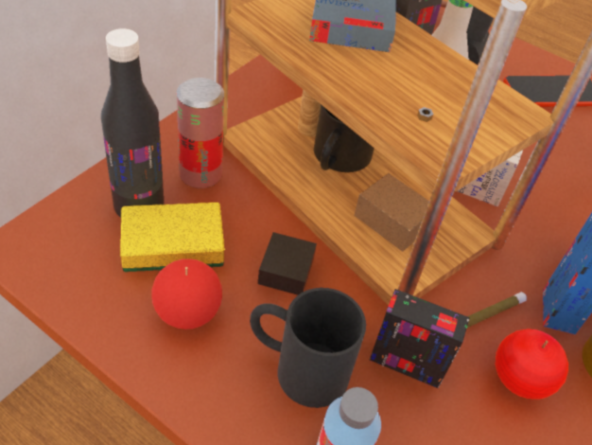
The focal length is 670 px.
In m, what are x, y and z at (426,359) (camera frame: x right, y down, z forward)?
(0.125, 0.131, 0.651)

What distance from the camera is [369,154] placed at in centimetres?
84.3

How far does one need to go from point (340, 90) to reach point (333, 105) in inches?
0.75

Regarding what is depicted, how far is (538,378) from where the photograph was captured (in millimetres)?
640

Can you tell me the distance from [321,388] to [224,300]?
156 mm

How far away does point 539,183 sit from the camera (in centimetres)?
89.5

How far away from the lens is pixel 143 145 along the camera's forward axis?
69.6 centimetres

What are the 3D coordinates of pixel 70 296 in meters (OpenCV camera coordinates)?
(-0.238, 0.078, 0.704)

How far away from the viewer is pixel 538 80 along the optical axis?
3.402 ft

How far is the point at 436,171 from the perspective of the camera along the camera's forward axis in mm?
601

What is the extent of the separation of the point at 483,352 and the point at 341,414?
0.751 feet

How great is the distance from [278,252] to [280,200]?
0.107 m

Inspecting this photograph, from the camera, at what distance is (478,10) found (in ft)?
2.784

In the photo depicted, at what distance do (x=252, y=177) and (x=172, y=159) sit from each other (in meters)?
0.105

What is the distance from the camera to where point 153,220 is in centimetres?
74.5

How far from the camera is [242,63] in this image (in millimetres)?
2564

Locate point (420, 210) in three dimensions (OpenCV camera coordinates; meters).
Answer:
(0.140, -0.013, 0.764)
